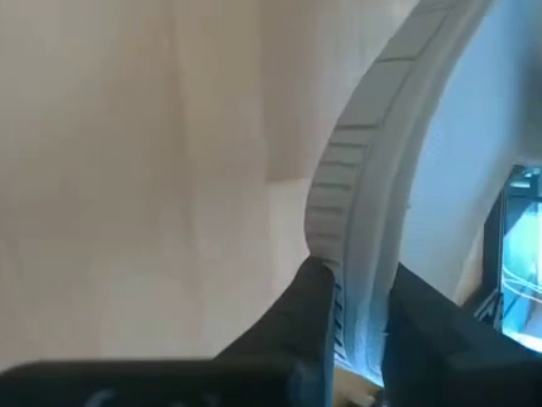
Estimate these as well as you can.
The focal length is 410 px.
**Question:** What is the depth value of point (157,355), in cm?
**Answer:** Maybe 18.4 centimeters.

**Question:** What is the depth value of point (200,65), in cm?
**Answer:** Maybe 18.4 centimeters.

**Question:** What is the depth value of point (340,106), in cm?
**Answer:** Maybe 26.1 centimeters.

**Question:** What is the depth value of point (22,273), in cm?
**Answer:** Maybe 14.3 centimeters.

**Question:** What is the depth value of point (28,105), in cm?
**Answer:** Maybe 13.8 centimeters.

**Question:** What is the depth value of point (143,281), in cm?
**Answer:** Maybe 17.5 centimeters.

